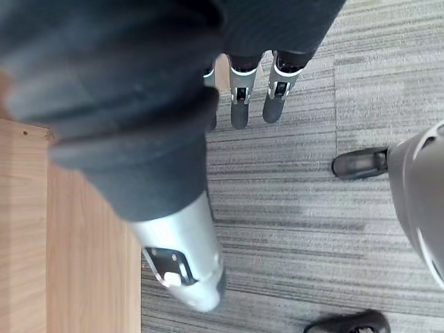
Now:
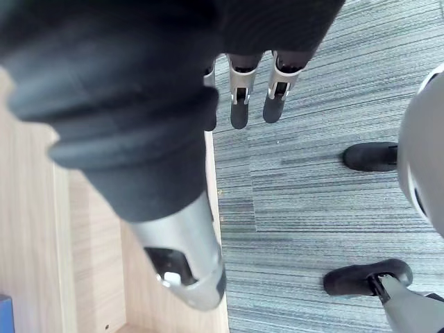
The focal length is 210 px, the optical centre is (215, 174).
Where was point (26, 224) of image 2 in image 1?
out of view
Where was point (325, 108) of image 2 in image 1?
[235, 178]
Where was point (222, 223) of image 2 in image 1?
[143, 269]
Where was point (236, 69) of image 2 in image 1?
on the gripper
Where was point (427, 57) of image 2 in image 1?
[319, 149]
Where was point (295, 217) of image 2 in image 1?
hidden
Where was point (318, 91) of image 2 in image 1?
[231, 162]
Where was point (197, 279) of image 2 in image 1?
on the gripper
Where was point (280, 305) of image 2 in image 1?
out of view
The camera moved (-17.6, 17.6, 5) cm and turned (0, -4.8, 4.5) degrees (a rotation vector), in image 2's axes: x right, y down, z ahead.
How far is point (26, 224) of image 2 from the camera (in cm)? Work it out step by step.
In image 1: out of view, so can't triangulate
Depth by eye ~ 28.6 cm
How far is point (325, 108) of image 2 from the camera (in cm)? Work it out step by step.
In image 1: (235, 178)
Lens distortion: small
Without the rotation = (235, 178) rotated by (0, 4.8, -4.5) degrees = (253, 176)
Shift in x = 253 - 325 = -72 px
Pixels from centre = 253 - 215 = 38 px
Depth = (focal length * move right - pixels from centre * move ahead) / shift = (210 * (-17.6) - 38 * 5) / (-72) = (-3696 - 190) / (-72) = -3886 / (-72) = 54.0 cm
